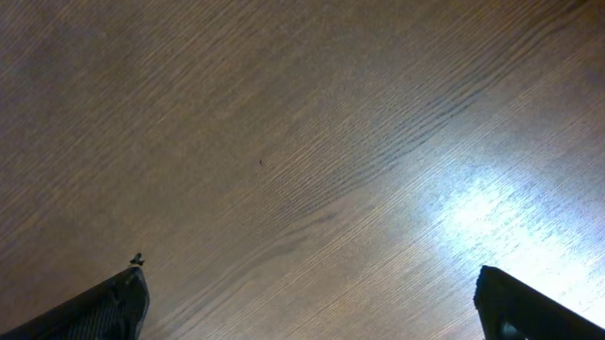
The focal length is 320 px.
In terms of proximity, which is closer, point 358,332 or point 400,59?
point 400,59

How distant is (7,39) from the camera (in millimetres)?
257

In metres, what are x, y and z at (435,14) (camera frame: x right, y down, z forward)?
(0.112, -0.132, 0.270)

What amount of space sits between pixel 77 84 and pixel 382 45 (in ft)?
0.846

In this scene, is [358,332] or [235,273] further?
[358,332]

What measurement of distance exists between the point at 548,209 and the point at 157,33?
398 mm

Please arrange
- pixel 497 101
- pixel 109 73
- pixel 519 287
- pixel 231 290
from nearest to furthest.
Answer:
pixel 519 287 → pixel 109 73 → pixel 497 101 → pixel 231 290

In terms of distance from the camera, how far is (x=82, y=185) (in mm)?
287

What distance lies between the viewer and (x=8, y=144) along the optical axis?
0.275 metres

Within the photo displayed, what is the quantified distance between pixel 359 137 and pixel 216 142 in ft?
0.416

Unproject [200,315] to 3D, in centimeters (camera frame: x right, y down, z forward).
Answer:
(-10.2, 14.6, 32.4)

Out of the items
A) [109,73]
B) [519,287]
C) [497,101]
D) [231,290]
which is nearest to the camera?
[519,287]

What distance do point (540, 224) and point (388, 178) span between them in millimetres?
168

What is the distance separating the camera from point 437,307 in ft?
1.108

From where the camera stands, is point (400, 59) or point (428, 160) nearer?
point (400, 59)

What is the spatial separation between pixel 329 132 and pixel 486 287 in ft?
0.696

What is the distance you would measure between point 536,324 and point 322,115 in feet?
0.763

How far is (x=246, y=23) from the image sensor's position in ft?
0.866

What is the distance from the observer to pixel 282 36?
26.8 cm

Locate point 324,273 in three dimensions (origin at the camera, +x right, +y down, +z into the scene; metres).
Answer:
(0.022, 0.103, 0.321)

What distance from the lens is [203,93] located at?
0.275 meters

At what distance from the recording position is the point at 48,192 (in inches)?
11.30

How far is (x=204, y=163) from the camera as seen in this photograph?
0.289 m
